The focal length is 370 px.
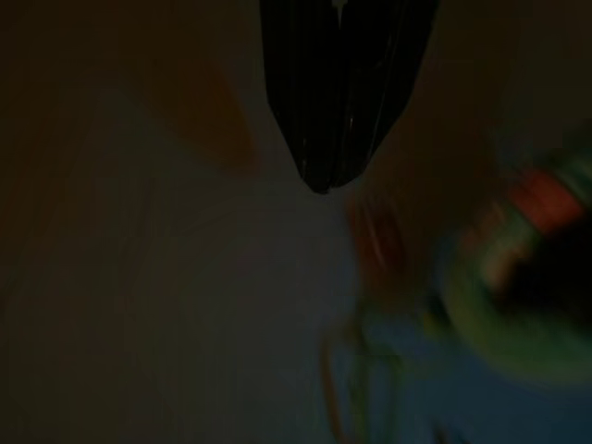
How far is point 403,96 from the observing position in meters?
0.075

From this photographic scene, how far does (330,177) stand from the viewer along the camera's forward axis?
0.096 metres

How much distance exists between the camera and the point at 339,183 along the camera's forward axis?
3.89 inches

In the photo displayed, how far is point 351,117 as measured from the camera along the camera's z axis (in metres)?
0.078
